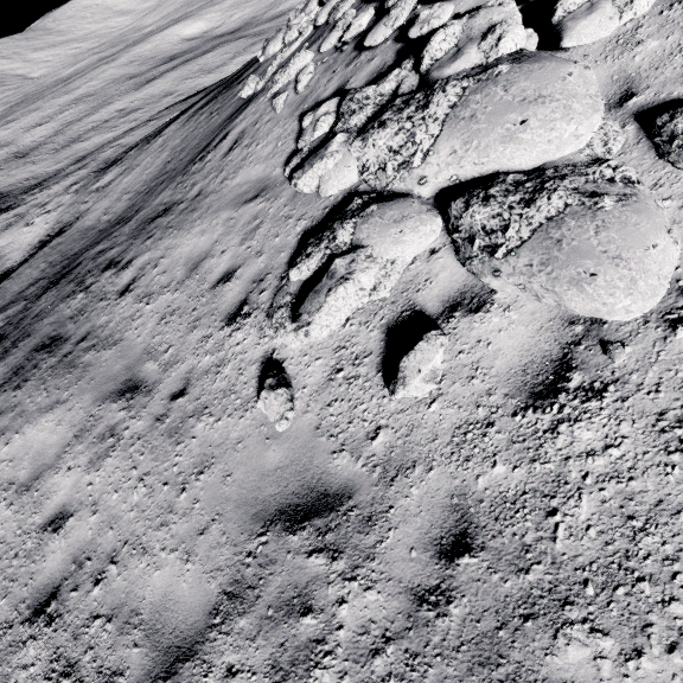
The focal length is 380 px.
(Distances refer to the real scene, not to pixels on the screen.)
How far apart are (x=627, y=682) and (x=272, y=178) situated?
25.2 ft

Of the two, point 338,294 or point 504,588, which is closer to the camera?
point 504,588

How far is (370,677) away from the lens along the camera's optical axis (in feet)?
8.28

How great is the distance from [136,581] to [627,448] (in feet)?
15.1

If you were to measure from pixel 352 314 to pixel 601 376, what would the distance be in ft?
7.87

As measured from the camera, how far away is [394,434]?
11.2 ft

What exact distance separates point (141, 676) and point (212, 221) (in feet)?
22.8

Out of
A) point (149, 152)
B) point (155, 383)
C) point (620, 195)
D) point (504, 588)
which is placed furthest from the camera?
point (149, 152)

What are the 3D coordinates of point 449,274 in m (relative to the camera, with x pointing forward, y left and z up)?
(3.84, -1.09, 0.67)

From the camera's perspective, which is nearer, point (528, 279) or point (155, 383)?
point (528, 279)

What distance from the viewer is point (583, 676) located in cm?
208

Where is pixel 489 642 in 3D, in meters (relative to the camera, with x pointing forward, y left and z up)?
(2.34, -0.93, -1.89)

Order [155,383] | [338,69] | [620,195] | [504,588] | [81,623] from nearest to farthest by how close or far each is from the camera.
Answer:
[504,588] < [620,195] < [81,623] < [155,383] < [338,69]

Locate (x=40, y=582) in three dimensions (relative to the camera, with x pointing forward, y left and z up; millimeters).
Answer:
(4512, 3680, -2958)

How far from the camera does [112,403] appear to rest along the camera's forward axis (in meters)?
5.95

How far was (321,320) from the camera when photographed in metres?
4.19

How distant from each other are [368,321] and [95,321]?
6.92 metres

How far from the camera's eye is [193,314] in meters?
6.25

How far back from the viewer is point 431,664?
2.41 meters

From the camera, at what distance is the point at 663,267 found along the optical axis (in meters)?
2.72

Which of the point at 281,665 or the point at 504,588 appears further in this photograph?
the point at 281,665

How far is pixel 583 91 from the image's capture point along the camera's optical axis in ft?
11.8

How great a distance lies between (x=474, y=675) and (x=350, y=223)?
4.31 metres
